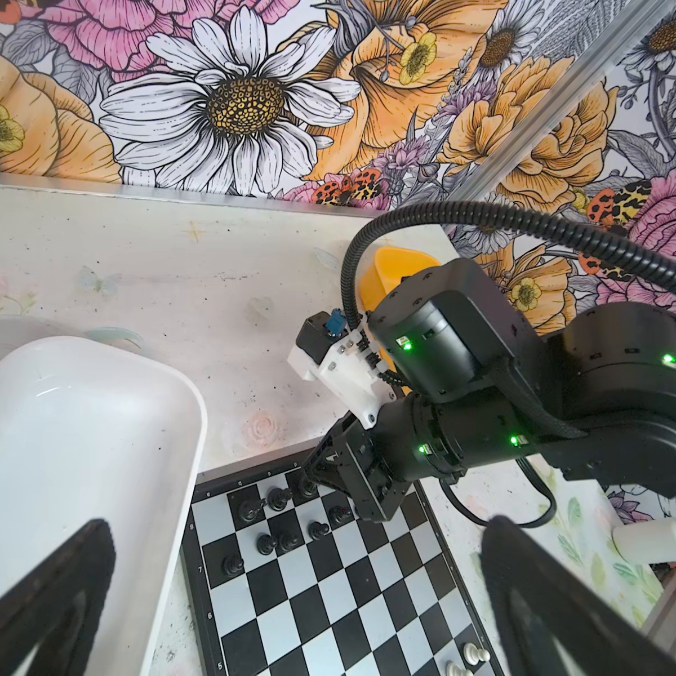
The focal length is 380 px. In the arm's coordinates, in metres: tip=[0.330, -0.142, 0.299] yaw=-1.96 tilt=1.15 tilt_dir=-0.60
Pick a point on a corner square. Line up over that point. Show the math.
Corner square: at (244, 653)
Where the gripper would land: (158, 601)
Gap right in the image: about 0.080 m
Gap up in the image: about -0.029 m
Image right, in the arm's axes = (cos(yaw), sin(yaw)) = (cos(-1.96), sin(-1.96)) = (-0.379, -0.925)
Image up, in the arm's axes = (-sin(yaw), cos(yaw)) = (0.925, -0.379)
Move = gap right * image right + gap up * image up = 0.080 * (-0.379, -0.925) + (-0.029) * (0.925, -0.379) = (-0.057, -0.063) m
New position = tip + move = (0.330, -0.142) + (-0.057, -0.063) = (0.273, -0.205) m
Length of the move = sqrt((-0.057)^2 + (-0.063)^2) = 0.085 m
Lined up already (within 0.02 m)? 0.085 >= 0.02, so no
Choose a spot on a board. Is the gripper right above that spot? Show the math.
Board: at (356, 604)
Where the gripper would land: (158, 601)
Gap right in the image: about 0.188 m
Gap up in the image: about 0.002 m
Image right, in the arm's axes = (cos(yaw), sin(yaw)) = (cos(-1.96), sin(-1.96)) = (-0.379, -0.925)
Image up, in the arm's axes = (-sin(yaw), cos(yaw)) = (0.925, -0.379)
Move = gap right * image right + gap up * image up = 0.188 * (-0.379, -0.925) + 0.002 * (0.925, -0.379) = (-0.069, -0.175) m
New position = tip + move = (0.330, -0.142) + (-0.069, -0.175) = (0.261, -0.317) m
Length of the move = sqrt((-0.069)^2 + (-0.175)^2) = 0.188 m
Lined up (within 0.02 m)? 0.188 >= 0.02, so no
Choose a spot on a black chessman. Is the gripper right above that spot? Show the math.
Black chessman: at (281, 494)
Where the gripper would land: (158, 601)
Gap right in the image: about 0.106 m
Gap up in the image: about 0.084 m
Image right, in the arm's axes = (cos(yaw), sin(yaw)) = (cos(-1.96), sin(-1.96)) = (-0.379, -0.925)
Image up, in the arm's axes = (-sin(yaw), cos(yaw)) = (0.925, -0.379)
Move = gap right * image right + gap up * image up = 0.106 * (-0.379, -0.925) + 0.084 * (0.925, -0.379) = (0.038, -0.130) m
New position = tip + move = (0.330, -0.142) + (0.038, -0.130) = (0.368, -0.272) m
Length of the move = sqrt(0.038^2 + (-0.130)^2) = 0.135 m
Lined up (within 0.02 m)? 0.135 >= 0.02, so no
